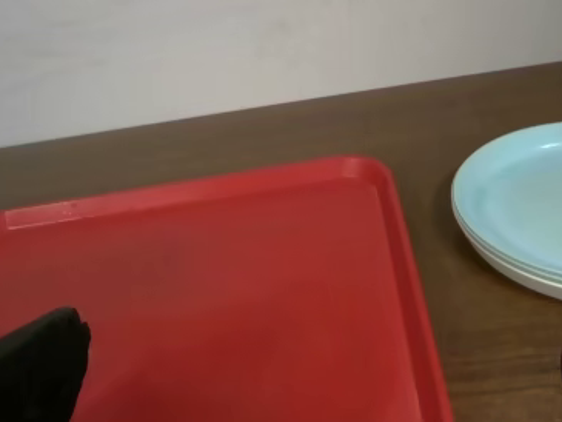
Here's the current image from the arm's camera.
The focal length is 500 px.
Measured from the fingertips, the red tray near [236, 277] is 27.9 centimeters away.
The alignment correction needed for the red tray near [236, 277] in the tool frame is 6.3 centimeters to the left and 16.1 centimeters down.
